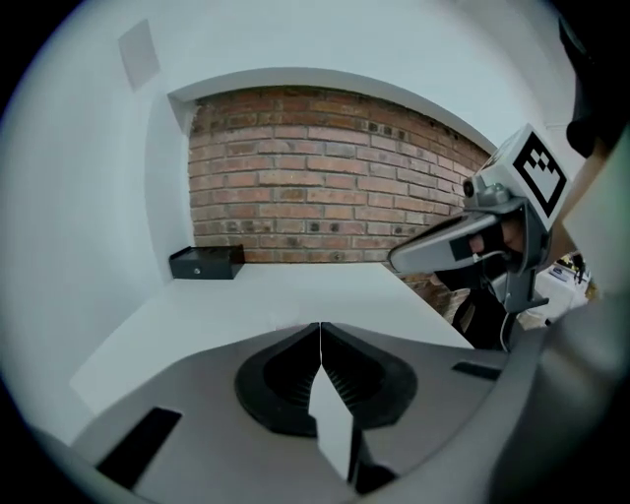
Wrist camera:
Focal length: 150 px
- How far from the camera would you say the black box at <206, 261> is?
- 41.1 cm
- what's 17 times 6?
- 17 times 6 is 102.
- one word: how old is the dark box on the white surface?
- Unknown
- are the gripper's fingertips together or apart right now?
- The fingertips are together at the front.
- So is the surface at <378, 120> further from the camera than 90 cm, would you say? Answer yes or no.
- no
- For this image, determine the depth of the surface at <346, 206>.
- 55.0 cm
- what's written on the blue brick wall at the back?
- The bricks are reddish, with no visible writing.
